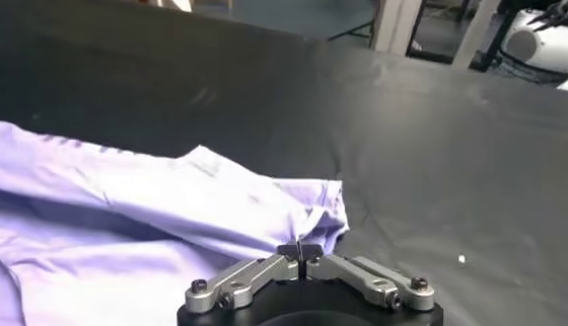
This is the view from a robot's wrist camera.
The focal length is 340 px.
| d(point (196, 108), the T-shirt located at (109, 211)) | 18.0 cm. |
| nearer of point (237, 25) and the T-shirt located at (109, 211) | The T-shirt located at (109, 211). |
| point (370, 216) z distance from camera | 30.7 cm. |
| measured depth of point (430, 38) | 257.4 cm. |
